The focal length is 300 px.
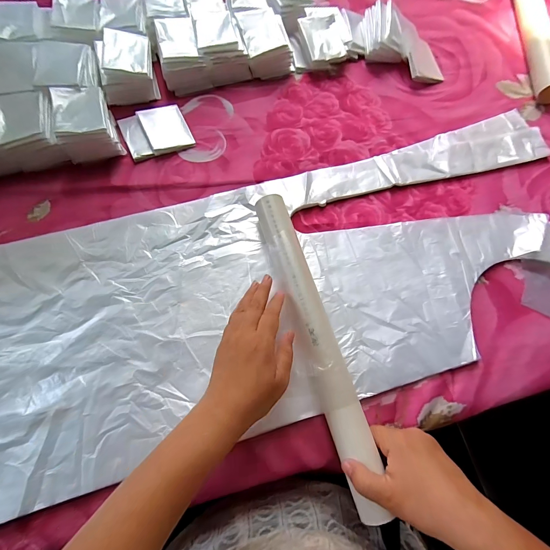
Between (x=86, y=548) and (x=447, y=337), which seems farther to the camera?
(x=447, y=337)

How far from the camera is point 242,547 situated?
313 mm

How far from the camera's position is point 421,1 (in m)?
0.585

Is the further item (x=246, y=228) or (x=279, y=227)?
(x=246, y=228)

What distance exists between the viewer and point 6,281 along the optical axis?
37.1 cm

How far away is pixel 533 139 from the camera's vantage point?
0.459 m

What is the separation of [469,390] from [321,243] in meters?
0.247

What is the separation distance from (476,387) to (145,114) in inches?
22.86

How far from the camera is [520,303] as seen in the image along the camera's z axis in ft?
1.263

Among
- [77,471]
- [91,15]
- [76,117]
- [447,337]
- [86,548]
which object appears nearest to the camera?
[86,548]

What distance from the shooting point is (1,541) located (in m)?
0.294

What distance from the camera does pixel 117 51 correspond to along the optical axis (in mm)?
439

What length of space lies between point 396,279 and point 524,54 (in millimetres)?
502

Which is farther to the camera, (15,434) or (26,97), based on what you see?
(26,97)

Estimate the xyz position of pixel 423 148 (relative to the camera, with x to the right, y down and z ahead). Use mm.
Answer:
(225, -192, 455)

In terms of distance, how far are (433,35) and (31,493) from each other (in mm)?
873

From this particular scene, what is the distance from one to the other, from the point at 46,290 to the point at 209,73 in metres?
0.396

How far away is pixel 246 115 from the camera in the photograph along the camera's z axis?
0.474 metres

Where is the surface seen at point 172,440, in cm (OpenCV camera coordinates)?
(-9.0, 14.5, 26.4)

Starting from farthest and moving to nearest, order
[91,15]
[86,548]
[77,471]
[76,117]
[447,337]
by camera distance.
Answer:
[91,15]
[76,117]
[447,337]
[77,471]
[86,548]

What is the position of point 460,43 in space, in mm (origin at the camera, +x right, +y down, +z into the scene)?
(327, -408, 531)

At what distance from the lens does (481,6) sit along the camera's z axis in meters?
0.573

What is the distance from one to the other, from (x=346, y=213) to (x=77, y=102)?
398mm
